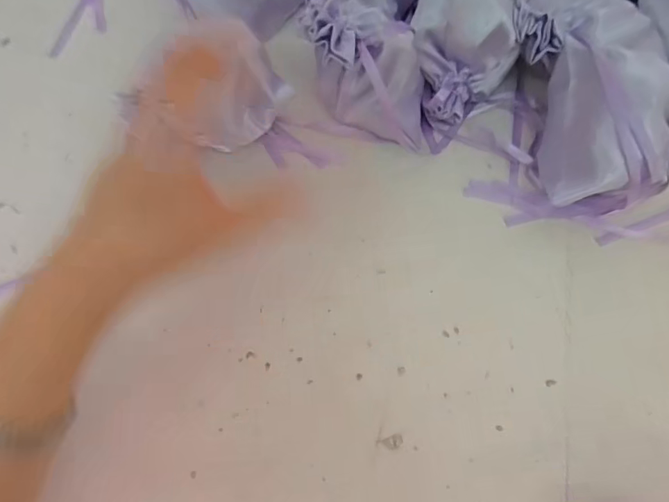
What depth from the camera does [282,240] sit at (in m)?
0.362

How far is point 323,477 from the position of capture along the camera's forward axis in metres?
0.299

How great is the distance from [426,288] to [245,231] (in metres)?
0.135

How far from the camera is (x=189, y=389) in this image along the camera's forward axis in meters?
0.321

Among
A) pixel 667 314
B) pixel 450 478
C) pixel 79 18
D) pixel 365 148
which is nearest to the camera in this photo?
pixel 450 478

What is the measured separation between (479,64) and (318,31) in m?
0.122

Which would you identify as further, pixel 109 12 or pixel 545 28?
pixel 109 12

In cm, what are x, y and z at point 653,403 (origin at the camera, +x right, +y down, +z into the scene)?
(20.4, 9.7, 30.8)

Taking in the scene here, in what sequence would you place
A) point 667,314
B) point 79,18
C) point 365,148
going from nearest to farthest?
point 667,314
point 365,148
point 79,18

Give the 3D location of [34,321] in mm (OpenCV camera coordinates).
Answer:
(-134, 32, 230)

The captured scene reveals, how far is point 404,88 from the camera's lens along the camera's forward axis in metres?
0.350

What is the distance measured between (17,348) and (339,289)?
0.188 metres

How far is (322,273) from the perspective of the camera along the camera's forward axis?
0.352m

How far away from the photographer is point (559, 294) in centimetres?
33.9

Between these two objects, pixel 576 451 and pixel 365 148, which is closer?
pixel 576 451

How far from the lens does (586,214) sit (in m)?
0.359

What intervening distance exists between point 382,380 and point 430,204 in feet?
0.444

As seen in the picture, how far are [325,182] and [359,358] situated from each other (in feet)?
0.449

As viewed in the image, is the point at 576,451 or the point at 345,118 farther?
the point at 345,118

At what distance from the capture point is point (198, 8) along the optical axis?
415 millimetres

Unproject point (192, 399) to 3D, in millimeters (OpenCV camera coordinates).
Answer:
(-90, 94, 319)

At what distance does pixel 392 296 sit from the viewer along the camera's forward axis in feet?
1.128

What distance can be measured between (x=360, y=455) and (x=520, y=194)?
219mm
